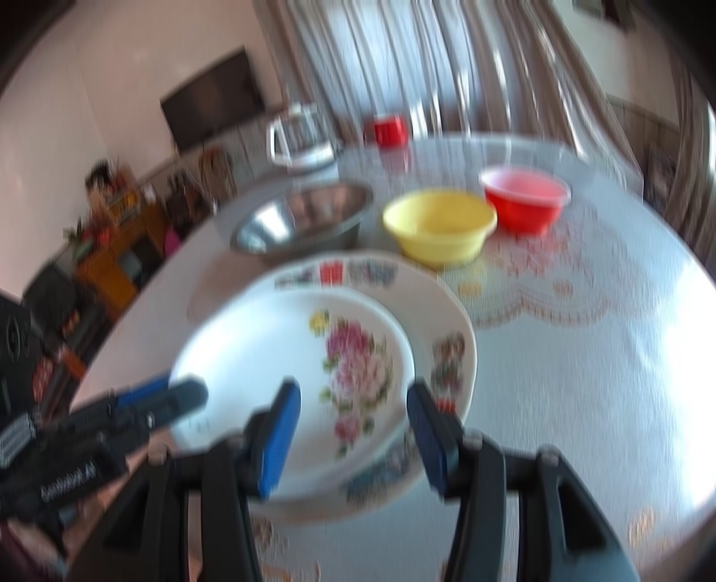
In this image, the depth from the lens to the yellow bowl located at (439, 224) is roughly 0.29 m.
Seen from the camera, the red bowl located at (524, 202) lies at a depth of 0.22 m.
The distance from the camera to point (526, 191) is 0.28 m.
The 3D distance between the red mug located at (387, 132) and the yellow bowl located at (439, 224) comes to 0.48 m.
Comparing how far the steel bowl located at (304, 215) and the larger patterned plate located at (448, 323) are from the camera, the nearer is the larger patterned plate.
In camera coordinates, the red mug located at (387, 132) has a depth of 0.60 m.
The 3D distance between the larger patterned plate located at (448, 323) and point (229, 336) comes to 0.14 m.
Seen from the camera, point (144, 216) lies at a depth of 2.10 m.
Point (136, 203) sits 2.18 m from the camera.
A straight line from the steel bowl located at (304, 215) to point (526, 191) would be 0.29 m long.
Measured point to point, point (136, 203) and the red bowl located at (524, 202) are 3.42 m apart.
